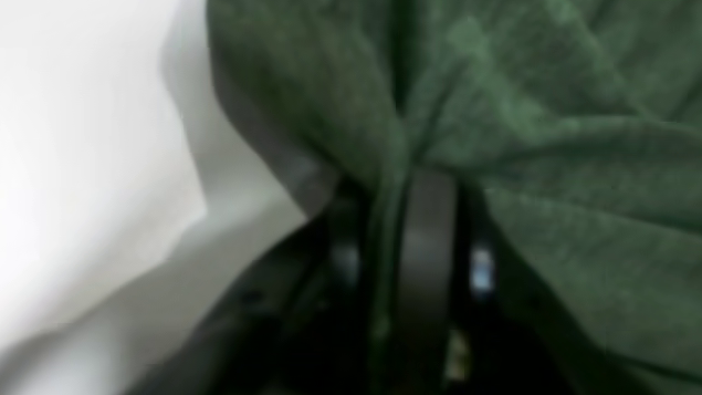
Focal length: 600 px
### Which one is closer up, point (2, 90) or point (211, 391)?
point (211, 391)

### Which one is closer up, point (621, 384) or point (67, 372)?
point (621, 384)

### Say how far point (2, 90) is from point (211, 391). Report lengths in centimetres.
8.7

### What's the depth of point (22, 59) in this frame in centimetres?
12.5

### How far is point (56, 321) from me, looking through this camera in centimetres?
12.8

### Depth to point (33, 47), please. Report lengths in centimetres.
12.6

